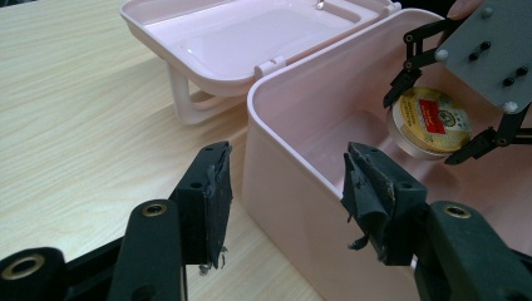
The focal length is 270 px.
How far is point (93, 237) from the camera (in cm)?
21.7
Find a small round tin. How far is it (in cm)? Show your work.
Pixel: (427, 119)
Edge pixels: (401, 97), (454, 150)
Size in the image = √((454 - 401)² + (150 - 97)²) = 75 px
True size ≈ 6.3 cm
Distance from the camera = focal length × true size / size in the image = 270 × 6.3 / 75 = 22.7 cm
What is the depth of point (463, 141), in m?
0.236
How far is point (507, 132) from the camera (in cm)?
20.1
